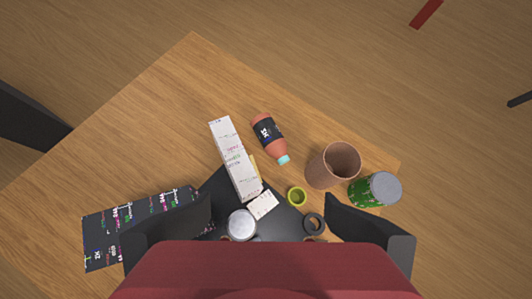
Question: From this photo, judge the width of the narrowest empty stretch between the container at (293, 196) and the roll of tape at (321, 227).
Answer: approx. 2.8 cm

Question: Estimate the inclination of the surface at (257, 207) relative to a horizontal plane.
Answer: approx. 0 deg

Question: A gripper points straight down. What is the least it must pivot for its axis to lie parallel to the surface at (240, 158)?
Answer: approx. 90 deg

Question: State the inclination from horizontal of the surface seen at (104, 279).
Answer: approx. 0 deg

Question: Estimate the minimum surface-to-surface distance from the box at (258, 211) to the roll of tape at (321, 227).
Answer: approx. 7.1 cm

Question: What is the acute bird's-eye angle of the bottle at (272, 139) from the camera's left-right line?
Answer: approx. 62 deg

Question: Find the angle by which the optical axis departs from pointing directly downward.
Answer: approx. 21 deg

